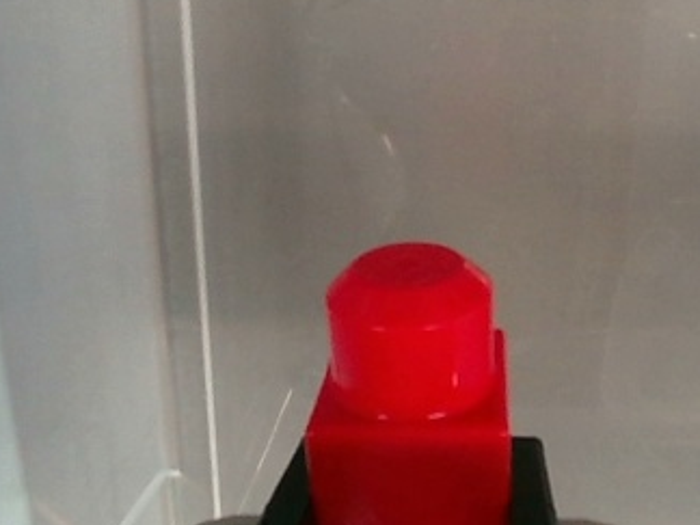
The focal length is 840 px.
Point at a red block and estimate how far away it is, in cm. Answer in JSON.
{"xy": [409, 441], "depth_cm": 12.5}
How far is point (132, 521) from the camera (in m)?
0.29
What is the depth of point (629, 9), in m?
0.22
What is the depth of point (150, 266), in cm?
25.2
